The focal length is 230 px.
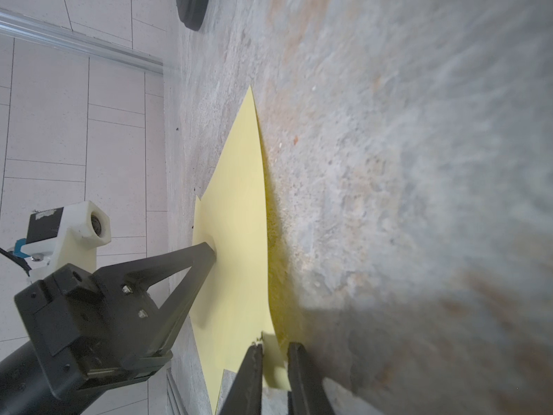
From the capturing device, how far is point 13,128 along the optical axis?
0.523m

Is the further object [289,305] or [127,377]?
[127,377]

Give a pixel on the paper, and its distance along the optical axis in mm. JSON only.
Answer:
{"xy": [236, 216], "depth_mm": 155}

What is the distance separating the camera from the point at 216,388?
0.616ft

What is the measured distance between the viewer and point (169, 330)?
15.7cm

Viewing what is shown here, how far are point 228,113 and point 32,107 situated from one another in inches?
26.20

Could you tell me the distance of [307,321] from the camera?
0.302ft

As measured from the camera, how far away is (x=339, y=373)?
0.250 feet

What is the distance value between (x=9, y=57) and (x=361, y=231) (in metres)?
0.870

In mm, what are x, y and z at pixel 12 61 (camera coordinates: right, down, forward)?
(-612, -316, 555)

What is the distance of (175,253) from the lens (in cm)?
18.5

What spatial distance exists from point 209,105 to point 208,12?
3.22 inches

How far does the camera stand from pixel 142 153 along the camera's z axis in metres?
0.636

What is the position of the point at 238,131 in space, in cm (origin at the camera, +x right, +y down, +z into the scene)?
(-2.5, -4.5, 15.5)

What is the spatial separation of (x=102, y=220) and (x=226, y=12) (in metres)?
0.188

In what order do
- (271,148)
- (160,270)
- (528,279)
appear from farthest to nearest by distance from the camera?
(160,270)
(271,148)
(528,279)

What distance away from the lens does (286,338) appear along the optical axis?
105 millimetres

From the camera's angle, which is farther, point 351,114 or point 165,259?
point 165,259
